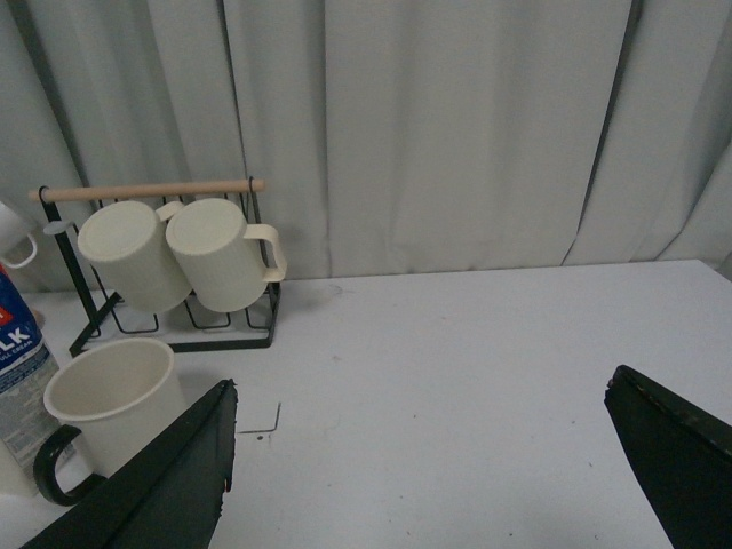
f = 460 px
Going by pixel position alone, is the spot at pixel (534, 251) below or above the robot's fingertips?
above

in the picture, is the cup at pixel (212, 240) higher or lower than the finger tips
higher

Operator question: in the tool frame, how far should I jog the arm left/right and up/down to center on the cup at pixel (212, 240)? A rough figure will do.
15 centimeters left, then 11 centimeters down

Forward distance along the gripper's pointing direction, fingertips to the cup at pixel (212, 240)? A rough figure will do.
roughly 31 centimeters

